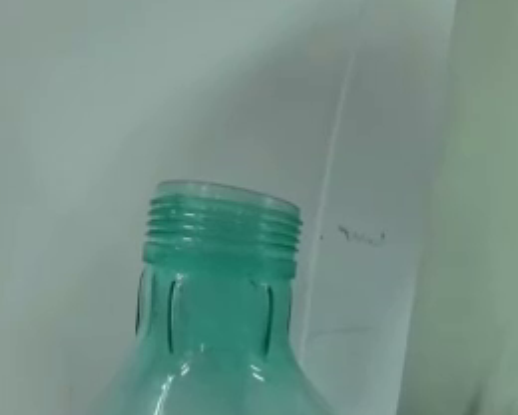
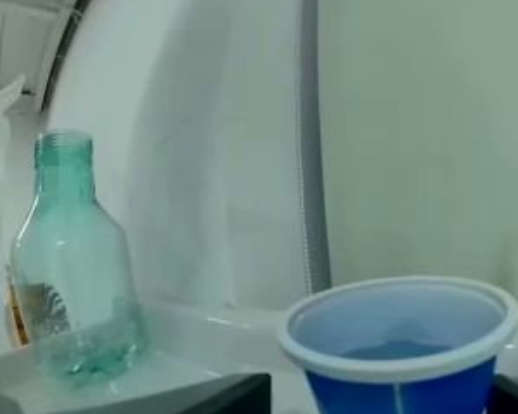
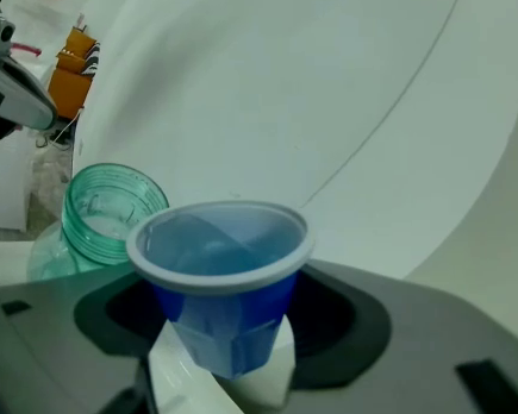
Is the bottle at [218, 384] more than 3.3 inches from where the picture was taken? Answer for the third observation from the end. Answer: Yes
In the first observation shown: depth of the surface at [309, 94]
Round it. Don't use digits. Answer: Eleven inches
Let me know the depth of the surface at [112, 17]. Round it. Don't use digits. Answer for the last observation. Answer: Forty inches
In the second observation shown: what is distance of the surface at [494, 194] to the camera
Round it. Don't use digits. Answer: Seven inches
